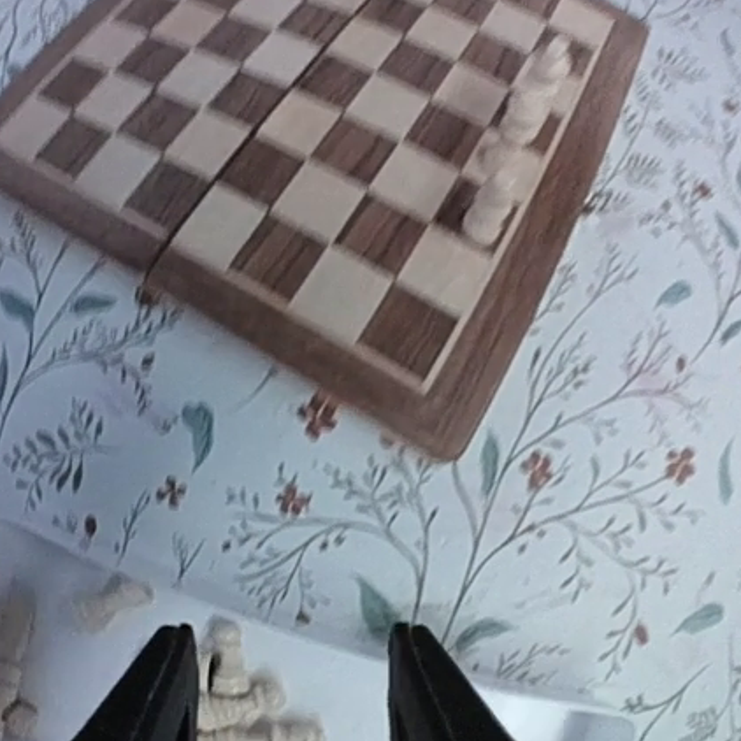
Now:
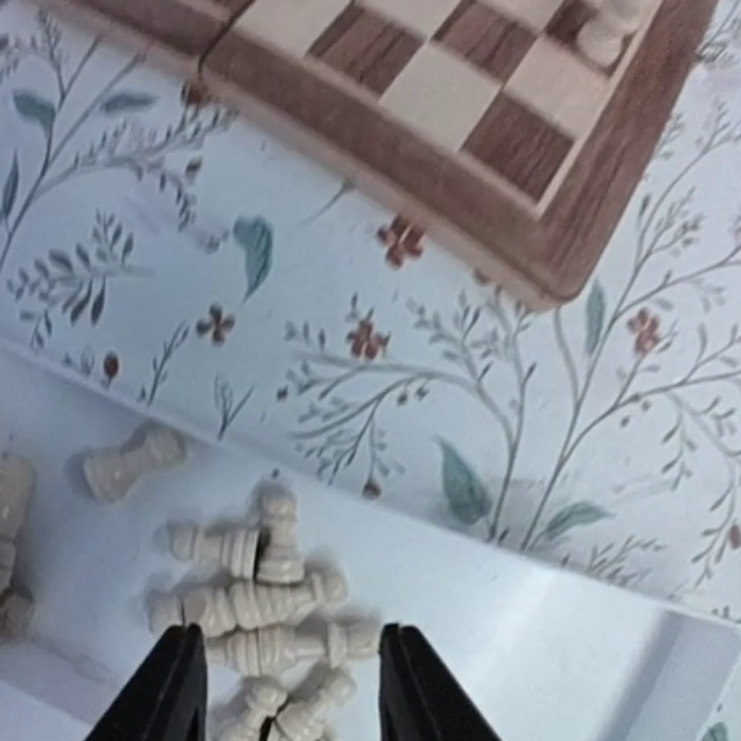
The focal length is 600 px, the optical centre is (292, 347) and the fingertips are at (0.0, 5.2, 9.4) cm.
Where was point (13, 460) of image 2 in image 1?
[15, 602]
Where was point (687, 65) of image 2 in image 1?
[572, 223]
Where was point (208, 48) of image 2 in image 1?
[151, 264]
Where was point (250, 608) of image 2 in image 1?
[207, 714]
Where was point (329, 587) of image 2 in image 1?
[268, 697]
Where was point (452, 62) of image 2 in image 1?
[350, 262]
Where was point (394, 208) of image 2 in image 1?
[311, 387]
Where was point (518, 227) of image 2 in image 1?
[407, 404]
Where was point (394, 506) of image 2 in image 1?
[322, 631]
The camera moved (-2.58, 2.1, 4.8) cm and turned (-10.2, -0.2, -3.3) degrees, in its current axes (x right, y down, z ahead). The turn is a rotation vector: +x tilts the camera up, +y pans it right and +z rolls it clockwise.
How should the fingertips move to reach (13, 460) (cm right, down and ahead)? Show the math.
In image 1: (15, 602)
Lens distortion: too large to triangulate
Depth ≈ 18.4 cm
Right of the camera ≈ -9.4 cm
Down from the camera ≈ 3.8 cm
From the fingertips = (right, down, depth) - fingertips = (-9.4, 3.8, 18.4) - (0.0, 5.2, 9.4) = (-9.4, -1.4, 9.0) cm
Is that point where the fingertips would close? no
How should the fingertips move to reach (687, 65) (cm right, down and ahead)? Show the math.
In image 1: (572, 223)
Lens distortion: too large to triangulate
Depth ≈ 17.8 cm
Right of the camera ≈ 15.2 cm
Down from the camera ≈ -10.8 cm
From the fingertips = (right, down, depth) - fingertips = (15.2, -10.8, 17.8) - (0.0, 5.2, 9.4) = (15.2, -16.0, 8.4) cm
Is that point where the fingertips would close? no
